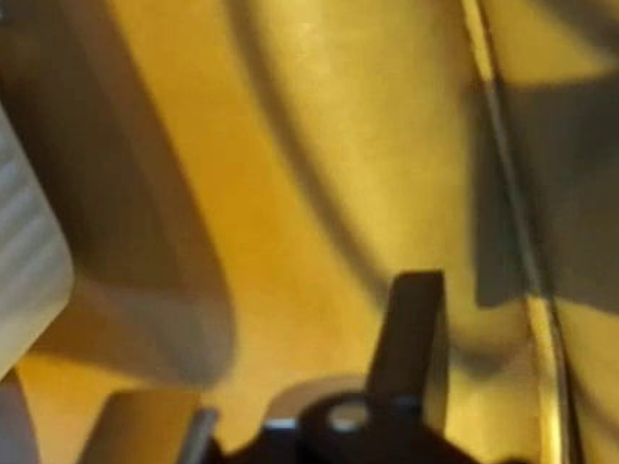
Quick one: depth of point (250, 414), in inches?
It's 9.1 inches away.

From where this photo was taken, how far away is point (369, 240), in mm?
Roughly 193 millimeters from the viewpoint.

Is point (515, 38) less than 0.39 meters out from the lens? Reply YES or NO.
YES

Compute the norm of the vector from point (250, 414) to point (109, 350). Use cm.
3.7 centimeters or so.

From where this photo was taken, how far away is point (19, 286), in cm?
Close to 22.9 centimeters.

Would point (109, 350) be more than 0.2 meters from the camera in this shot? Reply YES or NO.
YES

